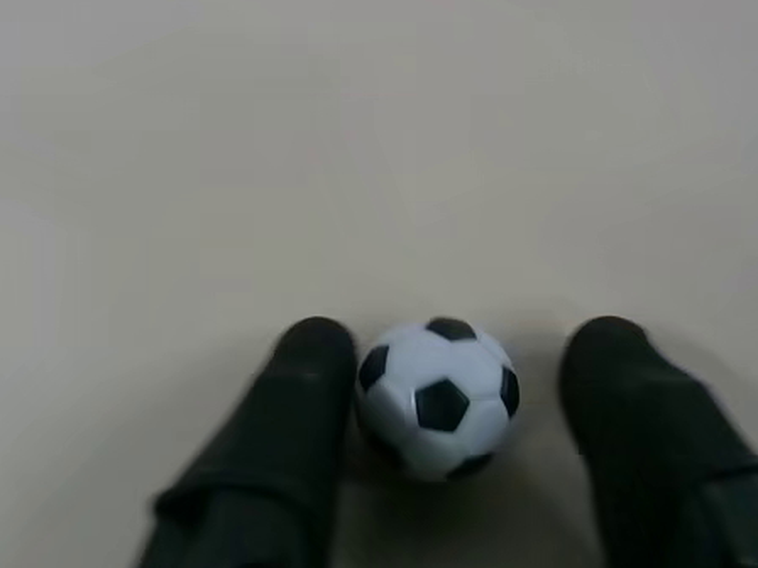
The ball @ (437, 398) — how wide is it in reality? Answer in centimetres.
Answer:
2.1 cm
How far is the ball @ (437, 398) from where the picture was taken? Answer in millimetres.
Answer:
86 mm
